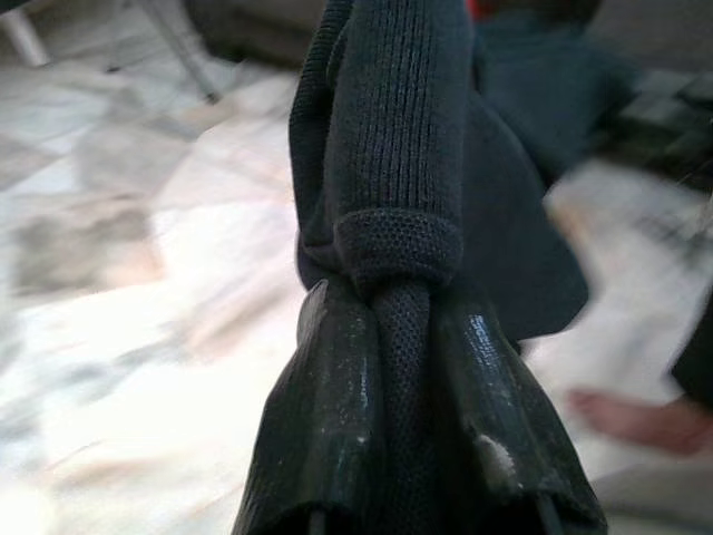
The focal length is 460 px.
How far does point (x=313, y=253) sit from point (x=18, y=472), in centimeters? Roughly 97.8 cm
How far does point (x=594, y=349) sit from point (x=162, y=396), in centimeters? Roughly 90.2 cm
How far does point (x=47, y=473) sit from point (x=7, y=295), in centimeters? Roughly 42.1 cm
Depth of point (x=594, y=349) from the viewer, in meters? Roughly 0.975 m
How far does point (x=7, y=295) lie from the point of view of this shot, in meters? Roughly 0.982 m
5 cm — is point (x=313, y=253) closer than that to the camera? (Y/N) N
